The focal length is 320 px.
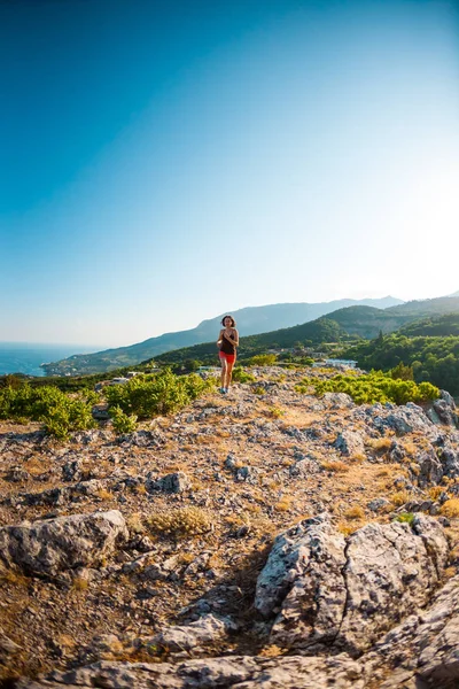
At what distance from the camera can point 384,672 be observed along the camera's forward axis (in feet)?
13.4

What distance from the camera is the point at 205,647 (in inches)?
171

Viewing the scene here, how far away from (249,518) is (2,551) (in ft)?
15.2

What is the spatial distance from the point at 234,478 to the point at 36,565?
4910 mm

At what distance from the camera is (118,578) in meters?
5.39

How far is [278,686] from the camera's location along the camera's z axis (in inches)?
149

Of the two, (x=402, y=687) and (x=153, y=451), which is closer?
(x=402, y=687)

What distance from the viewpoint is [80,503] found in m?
6.93

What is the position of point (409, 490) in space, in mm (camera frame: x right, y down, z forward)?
(4939, 4024, 8852)

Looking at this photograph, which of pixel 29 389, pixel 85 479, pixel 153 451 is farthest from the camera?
pixel 29 389

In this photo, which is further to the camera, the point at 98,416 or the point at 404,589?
the point at 98,416

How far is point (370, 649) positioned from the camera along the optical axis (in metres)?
4.36

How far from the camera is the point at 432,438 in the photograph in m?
13.7

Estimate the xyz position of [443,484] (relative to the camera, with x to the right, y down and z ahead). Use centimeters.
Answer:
(694, 452, 1043)

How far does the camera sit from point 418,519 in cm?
650

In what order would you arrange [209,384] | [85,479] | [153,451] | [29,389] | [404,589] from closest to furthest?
1. [404,589]
2. [85,479]
3. [153,451]
4. [29,389]
5. [209,384]

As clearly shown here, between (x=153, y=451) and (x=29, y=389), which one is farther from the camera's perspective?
(x=29, y=389)

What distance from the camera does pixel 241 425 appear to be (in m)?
12.8

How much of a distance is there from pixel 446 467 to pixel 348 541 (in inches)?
309

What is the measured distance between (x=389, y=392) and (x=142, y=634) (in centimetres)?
2297

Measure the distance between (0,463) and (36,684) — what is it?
616cm

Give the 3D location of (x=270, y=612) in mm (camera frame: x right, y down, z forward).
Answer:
(606, 3987, 4789)

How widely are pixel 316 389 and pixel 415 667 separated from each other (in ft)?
60.8
